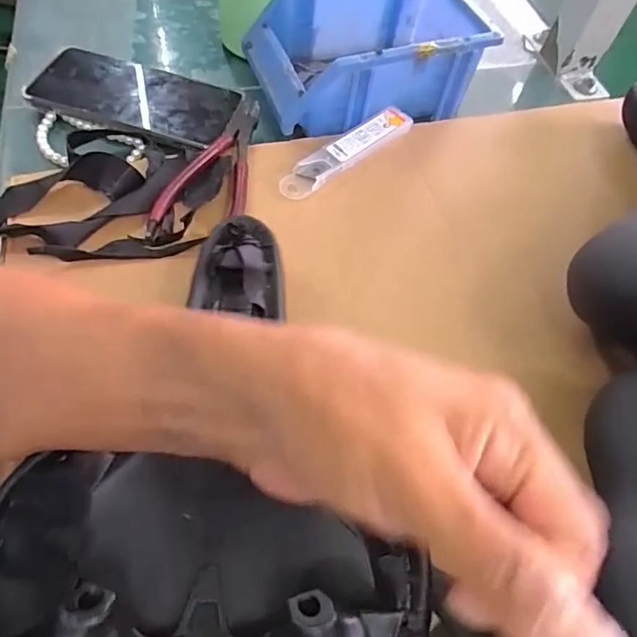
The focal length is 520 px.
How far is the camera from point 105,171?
1.136 ft

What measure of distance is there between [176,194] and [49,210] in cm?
8.6

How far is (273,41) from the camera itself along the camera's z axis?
40.9 cm

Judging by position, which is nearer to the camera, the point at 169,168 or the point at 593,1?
the point at 169,168

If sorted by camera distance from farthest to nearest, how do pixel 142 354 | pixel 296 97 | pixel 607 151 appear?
pixel 607 151
pixel 296 97
pixel 142 354

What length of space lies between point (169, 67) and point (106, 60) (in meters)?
0.053

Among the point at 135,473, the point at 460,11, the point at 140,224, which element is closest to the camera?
the point at 135,473

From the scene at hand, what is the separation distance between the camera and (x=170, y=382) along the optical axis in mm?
168

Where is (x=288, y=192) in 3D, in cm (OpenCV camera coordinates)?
(-2.3, -9.1, 37.0)

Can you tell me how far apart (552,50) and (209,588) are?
53.8 centimetres

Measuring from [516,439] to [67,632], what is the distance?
0.535 feet

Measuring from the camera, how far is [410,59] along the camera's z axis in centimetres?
38.0

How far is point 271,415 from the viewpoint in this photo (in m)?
0.150

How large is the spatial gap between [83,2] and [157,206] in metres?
0.328

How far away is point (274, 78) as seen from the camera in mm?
407

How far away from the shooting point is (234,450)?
0.166 metres

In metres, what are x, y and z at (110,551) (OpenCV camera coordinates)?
(-0.085, 0.094, 0.218)

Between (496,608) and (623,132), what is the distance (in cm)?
45.4

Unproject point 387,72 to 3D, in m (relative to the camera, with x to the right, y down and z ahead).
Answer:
(0.052, -0.186, 0.381)

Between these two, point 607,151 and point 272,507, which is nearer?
point 272,507

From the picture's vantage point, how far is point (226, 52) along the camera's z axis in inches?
18.42

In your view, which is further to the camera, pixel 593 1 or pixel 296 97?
pixel 593 1

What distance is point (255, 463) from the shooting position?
6.44 inches
